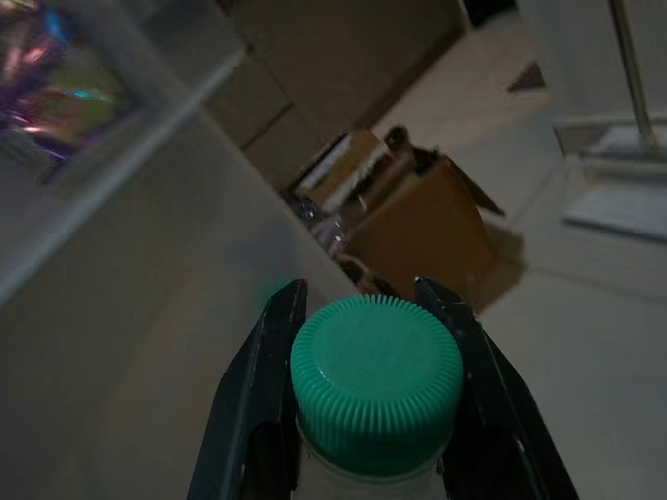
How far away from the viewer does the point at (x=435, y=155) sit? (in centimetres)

Approximately 89 cm.

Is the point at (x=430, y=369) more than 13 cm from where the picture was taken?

no

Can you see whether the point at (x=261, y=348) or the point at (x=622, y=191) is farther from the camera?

Farther: the point at (x=622, y=191)

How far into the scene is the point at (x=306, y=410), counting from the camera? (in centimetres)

6 cm, roughly.

